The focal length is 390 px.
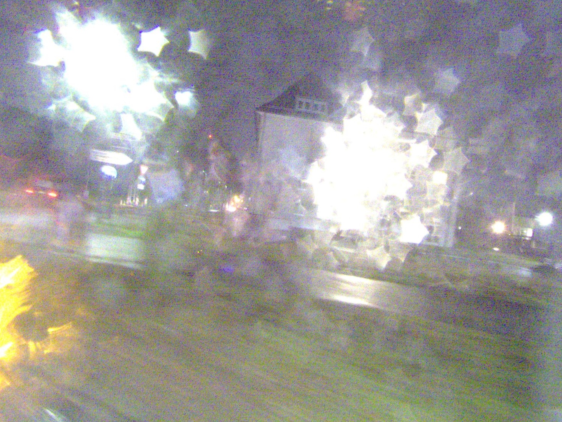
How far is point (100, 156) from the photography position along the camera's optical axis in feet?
58.8

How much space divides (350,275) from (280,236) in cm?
843

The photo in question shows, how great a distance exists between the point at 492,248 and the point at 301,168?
24237 mm

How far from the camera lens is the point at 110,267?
25.1 feet

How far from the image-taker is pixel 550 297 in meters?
10.1

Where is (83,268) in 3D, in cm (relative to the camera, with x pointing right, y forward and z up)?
(-367, 740, -105)

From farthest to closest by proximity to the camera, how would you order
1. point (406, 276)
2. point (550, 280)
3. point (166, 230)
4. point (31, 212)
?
point (31, 212) → point (550, 280) → point (406, 276) → point (166, 230)

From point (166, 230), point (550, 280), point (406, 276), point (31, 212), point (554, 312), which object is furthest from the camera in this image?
point (31, 212)

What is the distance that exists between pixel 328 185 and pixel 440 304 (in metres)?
35.5

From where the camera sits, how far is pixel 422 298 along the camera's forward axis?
810 cm

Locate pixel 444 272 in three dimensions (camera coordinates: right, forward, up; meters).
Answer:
(5.85, 13.43, -2.11)

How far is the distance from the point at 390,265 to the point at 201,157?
1062 centimetres

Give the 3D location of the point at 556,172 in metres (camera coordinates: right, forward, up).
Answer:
(48.67, 65.81, 6.47)

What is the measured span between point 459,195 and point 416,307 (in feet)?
133

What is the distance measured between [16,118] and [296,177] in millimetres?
34841

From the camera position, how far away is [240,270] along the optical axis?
371 inches

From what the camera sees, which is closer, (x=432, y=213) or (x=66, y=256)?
(x=66, y=256)

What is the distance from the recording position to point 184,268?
8.83 meters

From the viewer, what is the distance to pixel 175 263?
9.50 meters

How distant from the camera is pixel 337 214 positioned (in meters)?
42.8

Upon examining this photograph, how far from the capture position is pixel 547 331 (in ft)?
21.3

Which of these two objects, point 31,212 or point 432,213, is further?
point 432,213
